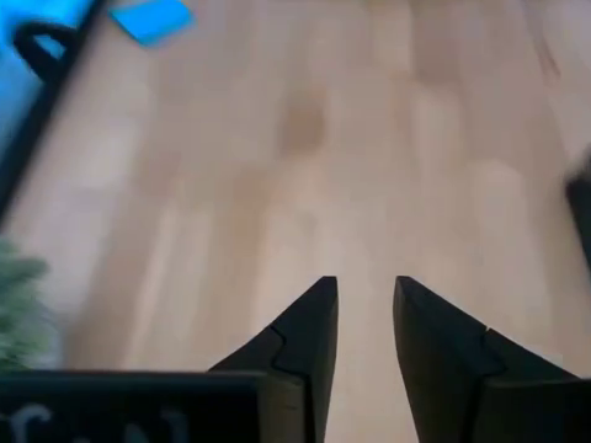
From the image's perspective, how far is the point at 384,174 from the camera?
367 millimetres

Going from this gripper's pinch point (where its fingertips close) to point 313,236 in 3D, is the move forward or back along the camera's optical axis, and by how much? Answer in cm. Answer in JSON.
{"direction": "forward", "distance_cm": 23.6}

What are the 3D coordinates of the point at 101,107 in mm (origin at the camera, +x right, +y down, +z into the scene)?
(-205, -121, 441)

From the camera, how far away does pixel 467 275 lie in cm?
31.3

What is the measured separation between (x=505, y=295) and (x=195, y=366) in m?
0.246

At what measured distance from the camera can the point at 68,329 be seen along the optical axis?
327 millimetres

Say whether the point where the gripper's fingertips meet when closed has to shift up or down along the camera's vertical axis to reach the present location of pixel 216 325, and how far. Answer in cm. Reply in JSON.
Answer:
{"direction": "down", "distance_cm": 6.1}

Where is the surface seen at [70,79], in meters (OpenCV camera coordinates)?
(-0.249, -0.159, 0.465)

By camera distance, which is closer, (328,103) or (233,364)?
(233,364)

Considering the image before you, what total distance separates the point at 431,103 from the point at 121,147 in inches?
12.48

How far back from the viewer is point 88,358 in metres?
0.315

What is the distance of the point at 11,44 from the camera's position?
483mm

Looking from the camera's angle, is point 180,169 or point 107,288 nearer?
point 107,288

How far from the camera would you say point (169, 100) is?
17.23 inches

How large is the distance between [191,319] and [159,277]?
48mm

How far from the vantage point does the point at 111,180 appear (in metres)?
0.393

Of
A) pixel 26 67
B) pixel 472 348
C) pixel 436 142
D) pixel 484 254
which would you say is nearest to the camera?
pixel 472 348

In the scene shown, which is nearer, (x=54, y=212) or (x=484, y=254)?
(x=484, y=254)

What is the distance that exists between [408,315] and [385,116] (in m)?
0.345

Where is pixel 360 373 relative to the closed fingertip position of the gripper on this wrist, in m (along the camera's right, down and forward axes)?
(0.028, 0.091, 0.179)

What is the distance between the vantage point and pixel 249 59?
1.498ft

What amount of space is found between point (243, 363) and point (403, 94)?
401 millimetres

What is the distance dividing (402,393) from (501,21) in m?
0.431

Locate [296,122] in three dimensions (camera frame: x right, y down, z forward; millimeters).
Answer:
(2, -100, 407)

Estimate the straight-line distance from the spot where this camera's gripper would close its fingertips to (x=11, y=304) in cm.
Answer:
23.5

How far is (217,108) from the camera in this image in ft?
1.394

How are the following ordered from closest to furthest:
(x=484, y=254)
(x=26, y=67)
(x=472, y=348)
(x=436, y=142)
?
1. (x=472, y=348)
2. (x=484, y=254)
3. (x=436, y=142)
4. (x=26, y=67)
